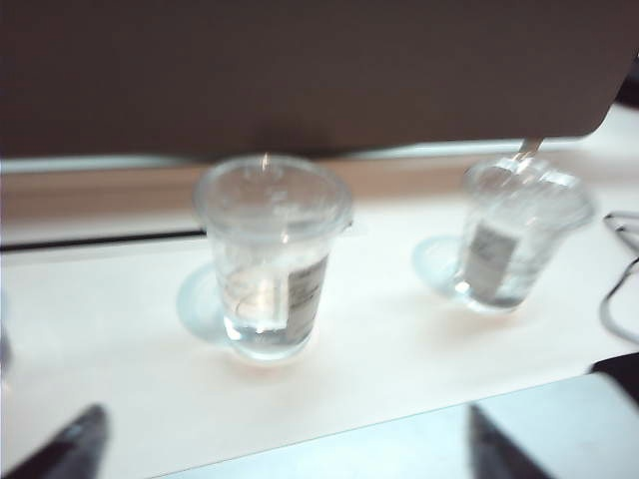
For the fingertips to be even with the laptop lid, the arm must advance 0.103 m.
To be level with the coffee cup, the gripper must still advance 0.150 m.
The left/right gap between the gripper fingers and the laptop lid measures 0.060 m right.
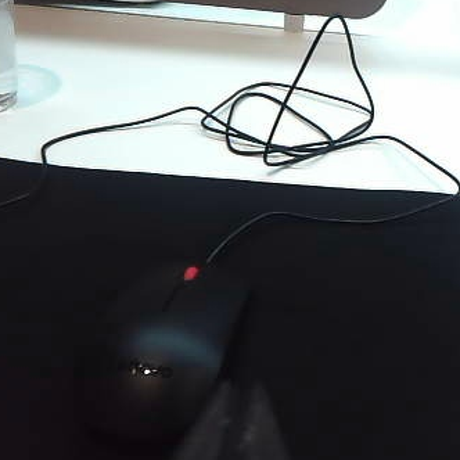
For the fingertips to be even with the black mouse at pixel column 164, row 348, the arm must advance 0.122 m.
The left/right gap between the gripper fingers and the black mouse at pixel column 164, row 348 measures 0.052 m left.
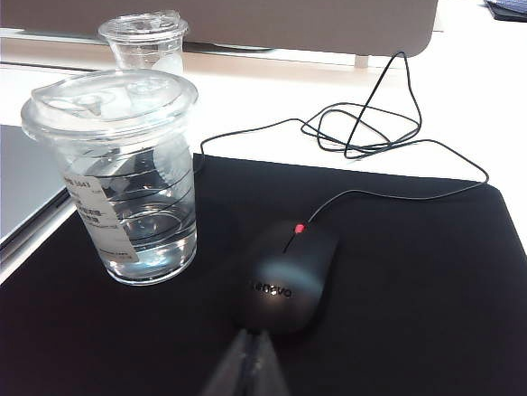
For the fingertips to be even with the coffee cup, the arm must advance 0.137 m.
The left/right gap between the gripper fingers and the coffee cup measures 0.087 m left.
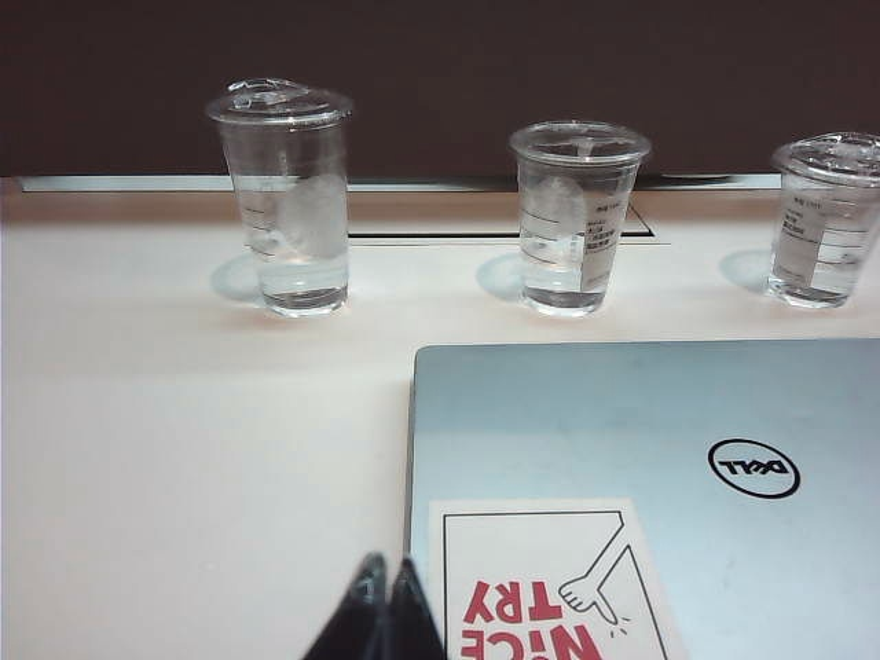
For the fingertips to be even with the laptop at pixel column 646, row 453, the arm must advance 0.179 m.
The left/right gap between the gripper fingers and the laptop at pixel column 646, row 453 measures 0.105 m right.
